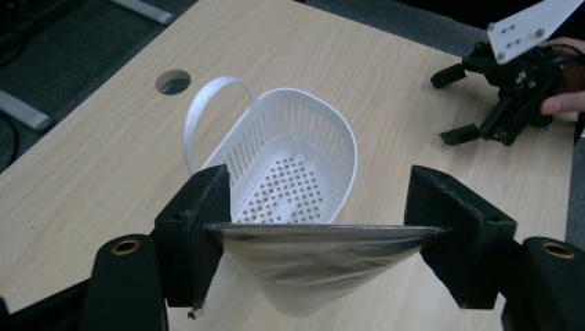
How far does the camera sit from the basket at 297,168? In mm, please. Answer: About 355 mm.
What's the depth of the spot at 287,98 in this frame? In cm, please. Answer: Close to 29.3 cm.
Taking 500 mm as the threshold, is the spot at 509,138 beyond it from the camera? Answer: no
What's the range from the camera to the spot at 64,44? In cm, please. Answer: About 137.5 cm from the camera.
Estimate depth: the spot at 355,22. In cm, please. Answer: Depth: 48.8 cm.
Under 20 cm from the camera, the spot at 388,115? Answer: no
